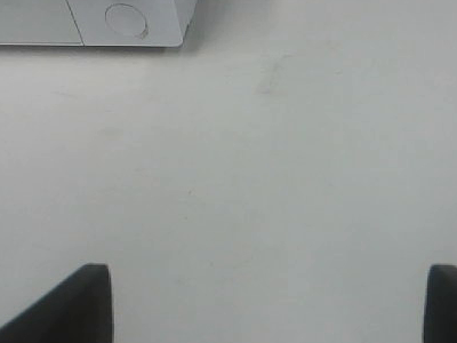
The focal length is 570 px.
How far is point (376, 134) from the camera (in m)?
0.466
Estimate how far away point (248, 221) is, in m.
0.418
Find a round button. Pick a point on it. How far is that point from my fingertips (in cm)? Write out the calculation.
Where the fingertips would meet: pixel (270, 304), depth ≈ 12.0 cm
Round button: pixel (123, 17), depth ≈ 50.1 cm
Forward = object depth - fingertip depth = 50.1 - 12.0 = 38.1 cm
Right of the fingertips ≈ -12.7 cm
Down from the fingertips ≈ -15.2 cm
Straight-line distance = sqrt(forward^2 + right^2 + down^2) = sqrt(38.1^2 + (-12.7)^2 + (-15.2)^2) = 42.9 cm
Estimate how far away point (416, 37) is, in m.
0.543
